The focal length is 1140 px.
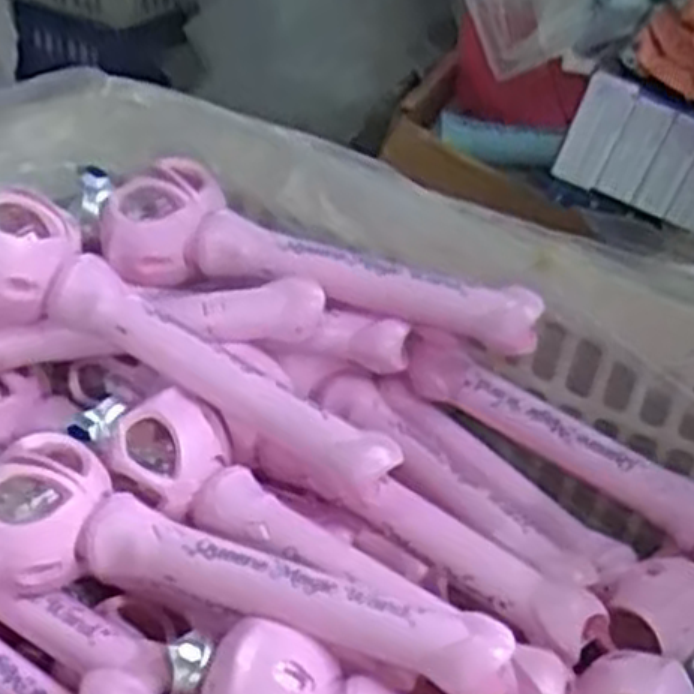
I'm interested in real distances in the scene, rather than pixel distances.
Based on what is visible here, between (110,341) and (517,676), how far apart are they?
1.128 ft

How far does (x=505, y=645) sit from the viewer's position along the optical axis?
24.39 inches

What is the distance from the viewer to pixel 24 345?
786mm

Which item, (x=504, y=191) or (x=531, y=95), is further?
(x=531, y=95)

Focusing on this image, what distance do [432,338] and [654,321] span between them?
6.46 inches

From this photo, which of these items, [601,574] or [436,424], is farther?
[436,424]

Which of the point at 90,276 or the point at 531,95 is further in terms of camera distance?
the point at 531,95

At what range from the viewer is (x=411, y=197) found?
88.0 cm

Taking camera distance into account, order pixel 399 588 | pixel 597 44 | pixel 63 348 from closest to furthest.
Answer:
pixel 399 588 < pixel 63 348 < pixel 597 44

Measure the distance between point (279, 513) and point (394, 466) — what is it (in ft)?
0.265

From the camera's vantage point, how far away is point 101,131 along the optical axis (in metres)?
0.910

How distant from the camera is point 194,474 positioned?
29.76 inches

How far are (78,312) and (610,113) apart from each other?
423mm

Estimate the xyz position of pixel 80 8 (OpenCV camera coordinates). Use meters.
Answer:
(-0.482, -0.609, 2.069)

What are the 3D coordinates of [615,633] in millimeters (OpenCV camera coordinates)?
(171, 183, 723)

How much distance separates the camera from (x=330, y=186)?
2.901 ft

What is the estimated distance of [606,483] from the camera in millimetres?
837

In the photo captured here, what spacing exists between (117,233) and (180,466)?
200mm

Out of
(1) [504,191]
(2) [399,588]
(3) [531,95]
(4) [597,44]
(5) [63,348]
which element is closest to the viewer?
(2) [399,588]

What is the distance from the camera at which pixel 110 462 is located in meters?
0.726

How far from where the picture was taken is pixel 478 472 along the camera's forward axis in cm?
82.0

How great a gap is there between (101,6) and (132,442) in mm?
1571

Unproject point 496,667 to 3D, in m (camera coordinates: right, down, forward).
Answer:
(0.082, 0.177, 0.619)
